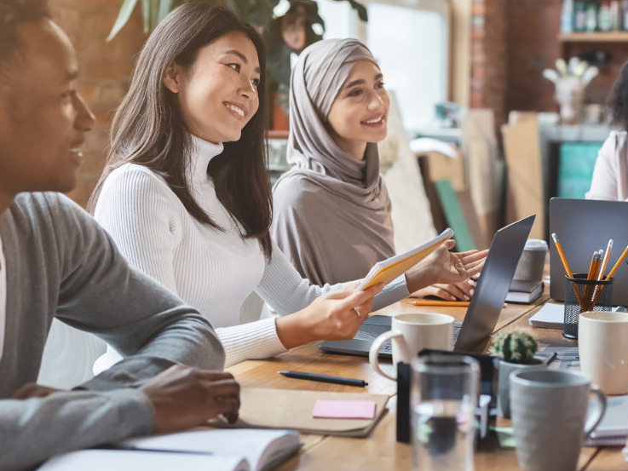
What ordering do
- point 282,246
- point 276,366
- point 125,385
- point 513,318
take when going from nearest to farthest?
point 125,385, point 276,366, point 513,318, point 282,246

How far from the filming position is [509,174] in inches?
197

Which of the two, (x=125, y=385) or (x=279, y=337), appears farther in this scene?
(x=279, y=337)

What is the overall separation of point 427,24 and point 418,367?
183 inches

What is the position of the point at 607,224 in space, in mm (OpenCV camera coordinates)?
(618, -23, 1698)

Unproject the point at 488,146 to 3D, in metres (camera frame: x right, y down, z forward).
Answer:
(1.05, -0.53, 4.86)

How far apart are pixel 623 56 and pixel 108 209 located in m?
4.80

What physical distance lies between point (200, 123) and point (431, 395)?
3.49 ft

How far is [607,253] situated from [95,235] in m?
0.96

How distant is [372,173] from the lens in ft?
7.95

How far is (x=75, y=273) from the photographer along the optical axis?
1192 millimetres

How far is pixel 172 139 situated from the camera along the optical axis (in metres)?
1.67

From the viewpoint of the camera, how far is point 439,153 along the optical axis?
13.9ft

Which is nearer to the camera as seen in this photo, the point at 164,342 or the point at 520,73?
the point at 164,342

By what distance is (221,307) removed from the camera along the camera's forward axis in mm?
1745

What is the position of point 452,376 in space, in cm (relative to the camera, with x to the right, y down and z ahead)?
(13, 14, 78)

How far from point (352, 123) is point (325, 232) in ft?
1.09

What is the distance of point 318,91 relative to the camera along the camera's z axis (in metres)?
2.33

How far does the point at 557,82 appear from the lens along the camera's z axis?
5213 millimetres

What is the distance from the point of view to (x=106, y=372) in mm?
1070

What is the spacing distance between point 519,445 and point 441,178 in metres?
3.42

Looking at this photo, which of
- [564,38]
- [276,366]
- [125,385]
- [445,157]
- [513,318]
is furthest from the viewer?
[564,38]

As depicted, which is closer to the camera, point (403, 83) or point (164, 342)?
point (164, 342)
